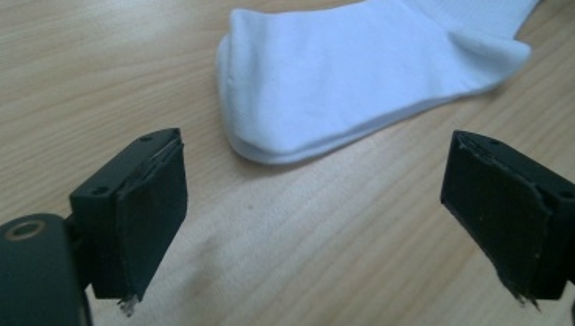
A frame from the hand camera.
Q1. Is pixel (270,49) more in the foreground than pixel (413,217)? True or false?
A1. false

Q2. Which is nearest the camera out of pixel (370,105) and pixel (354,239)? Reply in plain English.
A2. Pixel (354,239) sits closer.

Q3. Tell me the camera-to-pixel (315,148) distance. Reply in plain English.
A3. It's 6.4 in away.

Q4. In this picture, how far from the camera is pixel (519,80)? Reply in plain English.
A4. Roughly 8.1 in.

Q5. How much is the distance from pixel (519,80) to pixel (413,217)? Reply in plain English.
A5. That's roughly 5.0 in.

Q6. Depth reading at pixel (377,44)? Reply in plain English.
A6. 7.6 in from the camera.

